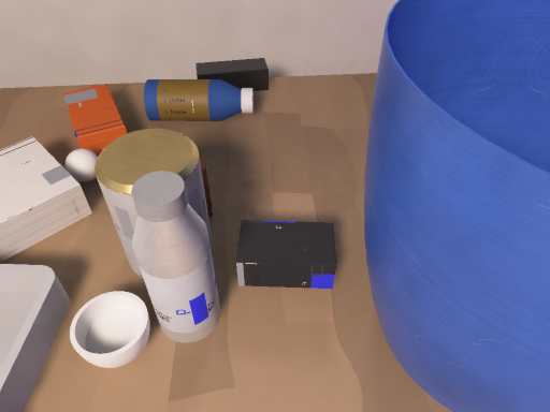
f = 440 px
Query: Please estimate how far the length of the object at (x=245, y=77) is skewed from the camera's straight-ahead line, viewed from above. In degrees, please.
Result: 80
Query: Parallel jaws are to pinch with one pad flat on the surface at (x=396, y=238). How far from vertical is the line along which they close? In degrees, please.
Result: 85
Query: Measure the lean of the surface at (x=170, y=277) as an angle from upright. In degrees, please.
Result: 0
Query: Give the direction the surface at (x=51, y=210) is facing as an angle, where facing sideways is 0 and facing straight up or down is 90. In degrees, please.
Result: 0
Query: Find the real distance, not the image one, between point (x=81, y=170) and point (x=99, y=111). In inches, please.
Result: 3.4
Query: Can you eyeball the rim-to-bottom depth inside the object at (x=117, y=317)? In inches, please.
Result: 0.7
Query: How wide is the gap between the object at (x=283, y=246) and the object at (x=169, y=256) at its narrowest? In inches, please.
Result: 0.9
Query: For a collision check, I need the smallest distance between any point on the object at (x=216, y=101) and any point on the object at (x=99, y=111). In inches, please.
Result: 1.2
